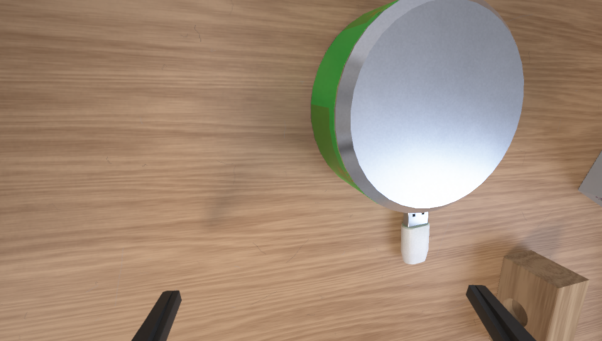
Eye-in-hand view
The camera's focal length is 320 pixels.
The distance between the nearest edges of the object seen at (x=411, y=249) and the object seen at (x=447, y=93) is 0.009 m.
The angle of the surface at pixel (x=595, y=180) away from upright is 0 deg.
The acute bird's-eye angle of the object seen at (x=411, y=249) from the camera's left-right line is 86 deg.
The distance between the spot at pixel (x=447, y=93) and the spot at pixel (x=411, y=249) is 0.086 m.
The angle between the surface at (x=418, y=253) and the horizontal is 4 deg.
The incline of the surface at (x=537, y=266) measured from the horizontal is 90 deg.
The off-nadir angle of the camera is 23 deg.
